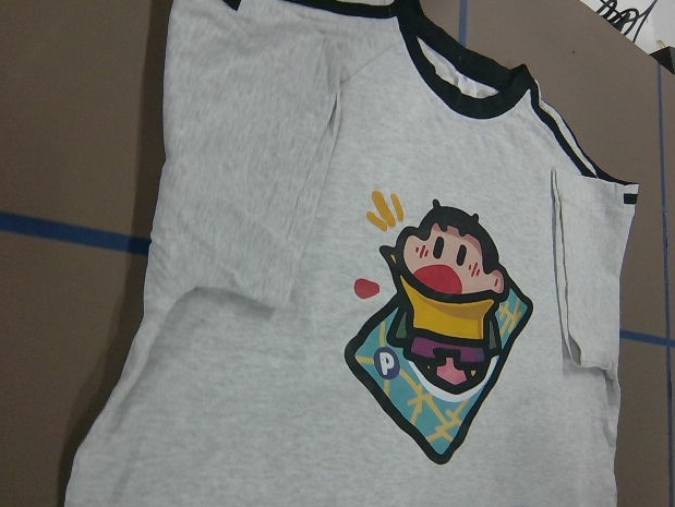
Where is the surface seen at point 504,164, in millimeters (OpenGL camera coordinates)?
(162, 87, -492)

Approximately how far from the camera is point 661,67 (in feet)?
2.39

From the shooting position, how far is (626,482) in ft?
1.80

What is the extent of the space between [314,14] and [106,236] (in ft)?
0.74

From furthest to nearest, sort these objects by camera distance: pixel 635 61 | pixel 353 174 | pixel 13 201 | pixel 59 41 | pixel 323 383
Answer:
pixel 635 61
pixel 353 174
pixel 323 383
pixel 59 41
pixel 13 201

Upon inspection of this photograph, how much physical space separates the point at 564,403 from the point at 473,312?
0.507 feet

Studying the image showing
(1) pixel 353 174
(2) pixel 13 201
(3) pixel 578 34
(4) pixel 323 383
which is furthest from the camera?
(3) pixel 578 34

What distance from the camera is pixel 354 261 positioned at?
1.239ft

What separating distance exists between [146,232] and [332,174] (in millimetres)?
139

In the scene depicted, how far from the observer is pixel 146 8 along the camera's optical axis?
1.024 ft

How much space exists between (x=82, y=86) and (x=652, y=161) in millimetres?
686

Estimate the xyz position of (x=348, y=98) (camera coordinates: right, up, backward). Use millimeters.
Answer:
(8, 120, -392)

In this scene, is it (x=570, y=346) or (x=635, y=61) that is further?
(x=635, y=61)

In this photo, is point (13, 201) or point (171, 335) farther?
point (171, 335)

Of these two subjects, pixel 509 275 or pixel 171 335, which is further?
pixel 509 275

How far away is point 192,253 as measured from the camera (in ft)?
0.97

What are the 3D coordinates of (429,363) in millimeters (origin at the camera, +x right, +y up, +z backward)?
(74, -89, -408)

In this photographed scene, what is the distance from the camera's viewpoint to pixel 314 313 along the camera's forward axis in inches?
13.87

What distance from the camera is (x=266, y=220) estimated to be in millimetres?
336

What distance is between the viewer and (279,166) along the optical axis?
351mm

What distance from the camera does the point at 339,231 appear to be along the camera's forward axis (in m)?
0.37

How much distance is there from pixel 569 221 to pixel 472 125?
6.45 inches

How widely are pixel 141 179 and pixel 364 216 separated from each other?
163 mm
